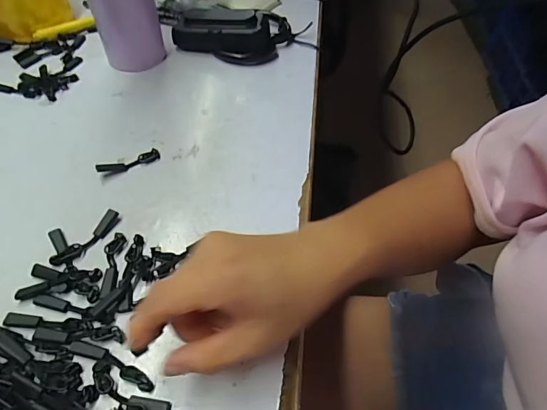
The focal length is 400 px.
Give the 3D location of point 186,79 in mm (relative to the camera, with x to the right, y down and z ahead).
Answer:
(-96, -138, 439)

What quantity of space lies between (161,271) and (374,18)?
2.222 feet

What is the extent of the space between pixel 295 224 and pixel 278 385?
122 mm

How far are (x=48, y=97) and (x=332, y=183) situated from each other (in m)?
0.472

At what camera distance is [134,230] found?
31.5 cm

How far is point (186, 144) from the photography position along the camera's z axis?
1.207ft

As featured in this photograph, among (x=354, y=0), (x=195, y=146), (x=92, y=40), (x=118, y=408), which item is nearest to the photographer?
(x=118, y=408)

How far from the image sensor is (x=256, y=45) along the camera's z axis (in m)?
0.436

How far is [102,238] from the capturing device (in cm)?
30.4

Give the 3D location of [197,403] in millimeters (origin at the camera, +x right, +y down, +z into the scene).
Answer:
(-45, 118, 236)

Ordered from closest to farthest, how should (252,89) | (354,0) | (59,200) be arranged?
1. (59,200)
2. (252,89)
3. (354,0)

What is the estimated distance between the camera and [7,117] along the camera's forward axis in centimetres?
39.6

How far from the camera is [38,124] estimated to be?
1.275ft

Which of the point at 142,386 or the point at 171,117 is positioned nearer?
the point at 142,386

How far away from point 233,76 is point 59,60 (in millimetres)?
192

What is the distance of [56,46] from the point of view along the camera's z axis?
1.509ft

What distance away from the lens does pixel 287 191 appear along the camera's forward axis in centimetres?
34.0

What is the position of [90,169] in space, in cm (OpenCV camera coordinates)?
(-16.0, -3.1, 34.8)

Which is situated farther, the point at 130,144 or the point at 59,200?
the point at 130,144

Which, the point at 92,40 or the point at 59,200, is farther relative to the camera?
the point at 92,40

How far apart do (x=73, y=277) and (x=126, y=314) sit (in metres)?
0.047

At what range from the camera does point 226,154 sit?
0.363 metres

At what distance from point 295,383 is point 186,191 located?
17.3 cm
